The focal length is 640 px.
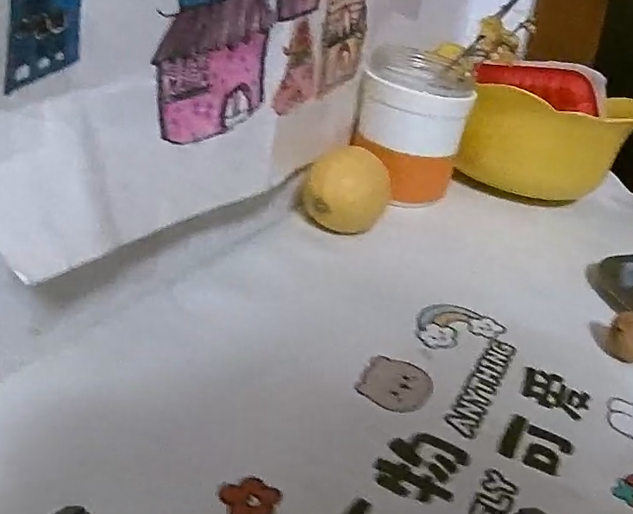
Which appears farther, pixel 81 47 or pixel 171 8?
pixel 171 8

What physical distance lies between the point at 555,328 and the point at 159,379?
0.229 meters

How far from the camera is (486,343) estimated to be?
33.0cm

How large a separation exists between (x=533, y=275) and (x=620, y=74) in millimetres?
539

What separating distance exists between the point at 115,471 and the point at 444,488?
0.125 meters

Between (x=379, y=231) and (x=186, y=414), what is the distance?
8.74 inches

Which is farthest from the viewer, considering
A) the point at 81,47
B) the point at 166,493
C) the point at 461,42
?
the point at 461,42

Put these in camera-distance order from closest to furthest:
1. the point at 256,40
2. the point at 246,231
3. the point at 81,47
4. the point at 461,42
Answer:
the point at 81,47 < the point at 256,40 < the point at 246,231 < the point at 461,42

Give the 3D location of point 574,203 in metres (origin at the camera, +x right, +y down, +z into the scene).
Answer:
(0.240, -0.056, 0.563)

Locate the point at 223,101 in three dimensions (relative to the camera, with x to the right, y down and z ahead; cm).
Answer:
(-4.6, -7.9, 31.5)

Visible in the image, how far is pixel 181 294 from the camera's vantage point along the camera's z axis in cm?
31.9

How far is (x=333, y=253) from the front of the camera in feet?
1.275

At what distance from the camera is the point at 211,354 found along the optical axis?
28.3 centimetres

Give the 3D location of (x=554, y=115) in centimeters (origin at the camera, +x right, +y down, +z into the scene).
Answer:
(17.9, -11.1, 45.6)

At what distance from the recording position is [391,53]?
0.461m

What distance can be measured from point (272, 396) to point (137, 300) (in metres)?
0.089

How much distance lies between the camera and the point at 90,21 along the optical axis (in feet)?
0.756

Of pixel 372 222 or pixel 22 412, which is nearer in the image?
pixel 22 412

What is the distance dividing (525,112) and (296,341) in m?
0.280

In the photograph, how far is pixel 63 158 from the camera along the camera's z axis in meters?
0.238

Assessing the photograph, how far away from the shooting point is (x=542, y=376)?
0.310m

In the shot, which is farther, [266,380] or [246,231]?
[246,231]

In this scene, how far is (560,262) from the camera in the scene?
441mm
